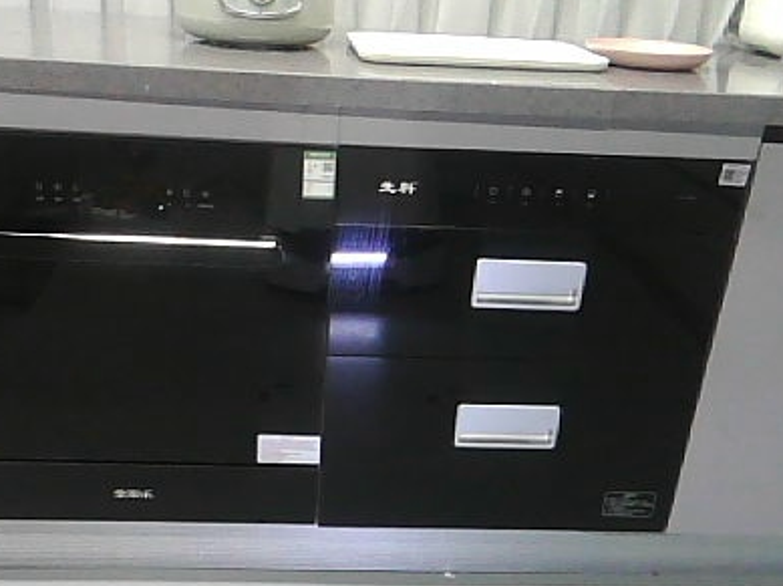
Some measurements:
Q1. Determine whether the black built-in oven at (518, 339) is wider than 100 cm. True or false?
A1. False.

